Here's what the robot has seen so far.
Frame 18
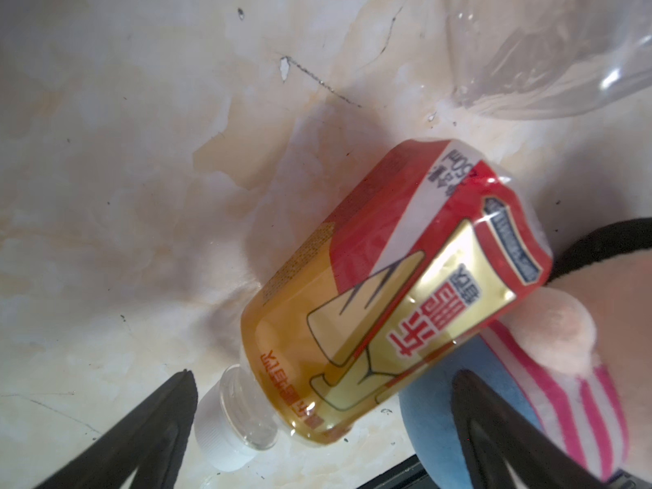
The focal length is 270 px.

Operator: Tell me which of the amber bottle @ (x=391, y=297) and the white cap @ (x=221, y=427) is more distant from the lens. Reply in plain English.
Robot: That would be the white cap.
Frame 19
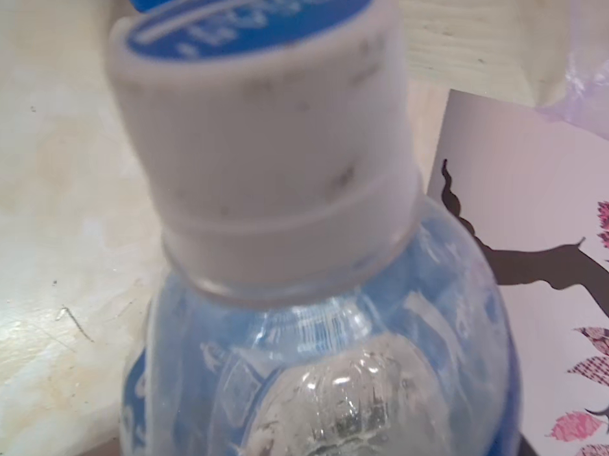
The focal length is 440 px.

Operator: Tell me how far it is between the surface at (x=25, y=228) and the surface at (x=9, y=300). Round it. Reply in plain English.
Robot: It's about 4 cm.
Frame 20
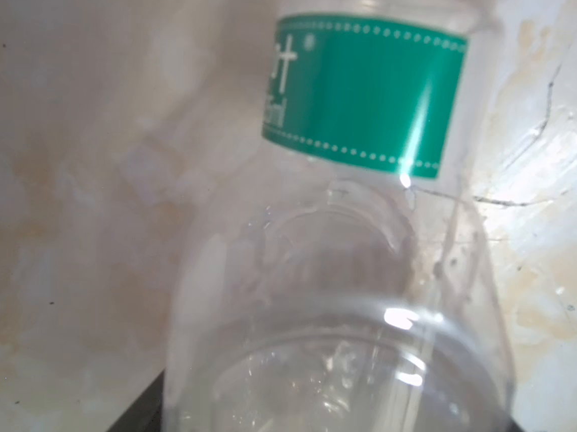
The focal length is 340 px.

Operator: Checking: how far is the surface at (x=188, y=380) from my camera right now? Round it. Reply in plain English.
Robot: The depth is 9 cm.
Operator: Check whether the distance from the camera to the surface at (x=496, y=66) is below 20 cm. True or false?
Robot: true
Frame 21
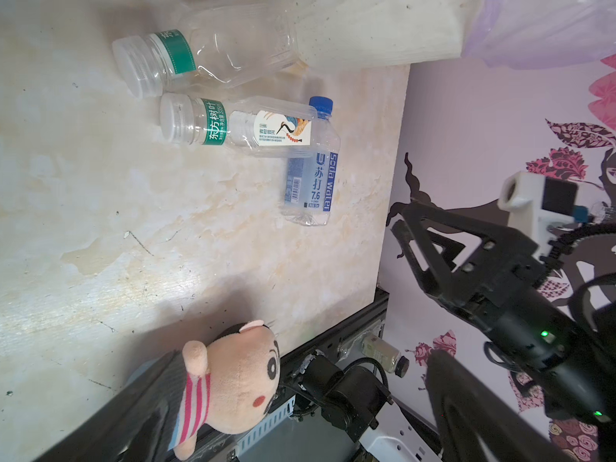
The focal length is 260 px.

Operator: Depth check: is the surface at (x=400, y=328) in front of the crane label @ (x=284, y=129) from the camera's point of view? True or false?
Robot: false
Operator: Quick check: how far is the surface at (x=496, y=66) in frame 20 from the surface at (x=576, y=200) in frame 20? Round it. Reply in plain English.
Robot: I get 4 cm.
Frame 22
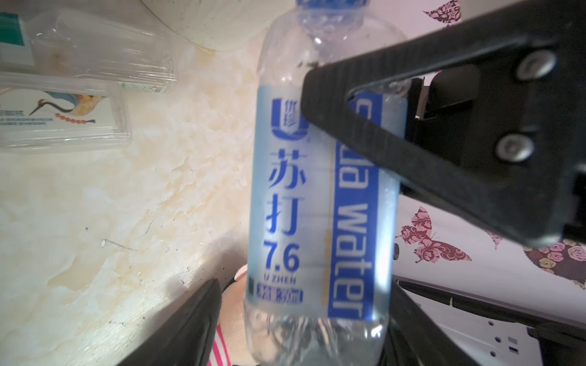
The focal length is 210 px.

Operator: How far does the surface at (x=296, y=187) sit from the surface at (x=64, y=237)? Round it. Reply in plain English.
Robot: About 28 cm apart.
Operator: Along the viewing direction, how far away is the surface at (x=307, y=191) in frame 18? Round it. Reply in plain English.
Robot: It's 12 cm away.
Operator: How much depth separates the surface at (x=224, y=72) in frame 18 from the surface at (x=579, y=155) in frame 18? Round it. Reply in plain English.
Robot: 4 cm.
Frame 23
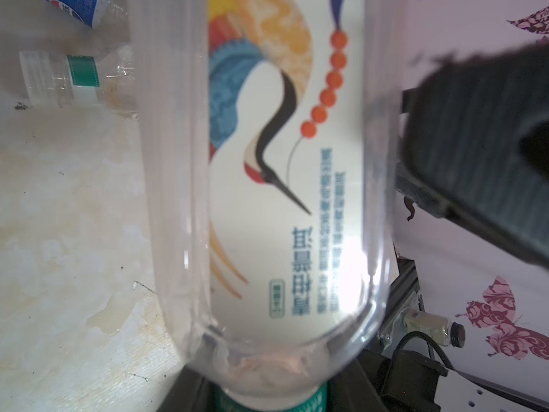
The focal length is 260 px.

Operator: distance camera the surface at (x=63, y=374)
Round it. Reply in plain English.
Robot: It's about 22 cm away.
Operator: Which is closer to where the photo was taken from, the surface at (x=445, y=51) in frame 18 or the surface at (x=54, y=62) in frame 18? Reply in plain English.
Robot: the surface at (x=54, y=62) in frame 18
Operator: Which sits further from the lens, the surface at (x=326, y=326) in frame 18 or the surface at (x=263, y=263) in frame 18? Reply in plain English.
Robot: The surface at (x=263, y=263) in frame 18 lies farther out.
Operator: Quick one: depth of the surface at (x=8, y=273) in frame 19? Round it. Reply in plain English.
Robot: 26 cm from the camera.
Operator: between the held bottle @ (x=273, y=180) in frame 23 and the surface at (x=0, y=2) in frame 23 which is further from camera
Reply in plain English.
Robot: The surface at (x=0, y=2) in frame 23 lies farther out.
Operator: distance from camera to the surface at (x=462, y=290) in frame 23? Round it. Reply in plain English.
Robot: The surface at (x=462, y=290) in frame 23 sits about 60 cm away.
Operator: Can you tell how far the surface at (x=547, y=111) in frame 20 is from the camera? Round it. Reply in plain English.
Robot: Somewhere near 9 cm.
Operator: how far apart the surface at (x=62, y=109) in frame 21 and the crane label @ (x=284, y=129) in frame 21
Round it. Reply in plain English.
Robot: roughly 18 cm
